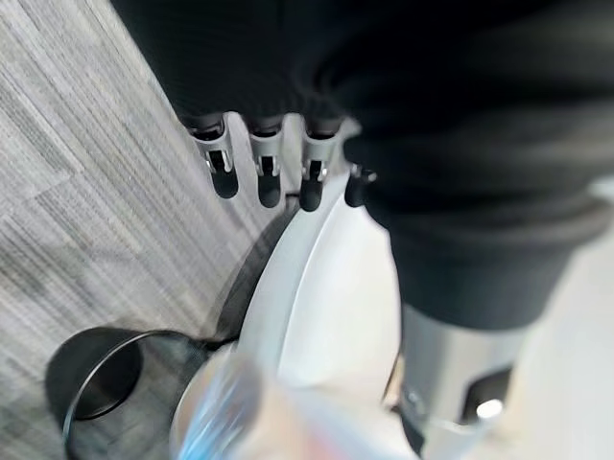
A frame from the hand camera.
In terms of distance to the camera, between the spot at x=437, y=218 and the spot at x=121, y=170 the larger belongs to the spot at x=121, y=170.
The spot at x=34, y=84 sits 490 millimetres from the camera.
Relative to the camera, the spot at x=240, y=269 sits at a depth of 808 millimetres.
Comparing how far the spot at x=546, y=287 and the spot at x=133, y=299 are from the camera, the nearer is the spot at x=546, y=287.
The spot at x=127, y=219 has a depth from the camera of 598 millimetres.
